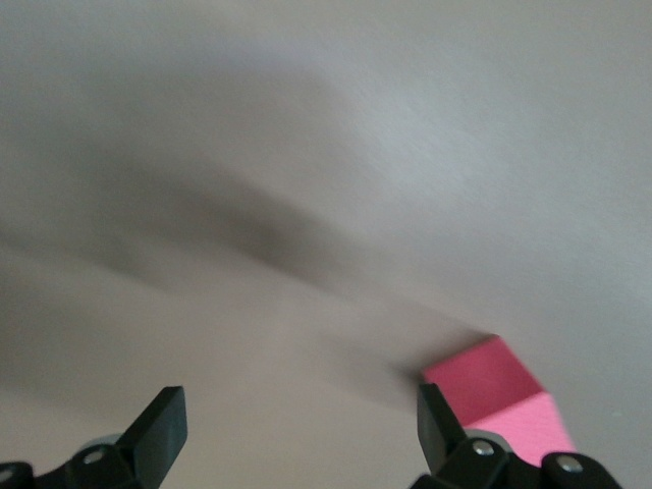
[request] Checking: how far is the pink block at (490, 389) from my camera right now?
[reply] The distance between the camera and the pink block at (490, 389) comes out to 244 mm.
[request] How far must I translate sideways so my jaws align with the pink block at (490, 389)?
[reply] I need to move sideways to line up with the pink block at (490, 389), and the move is 112 mm to the right.
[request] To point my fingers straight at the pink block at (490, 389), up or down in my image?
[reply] For pointing at the pink block at (490, 389), the required shift in the wrist image is down.
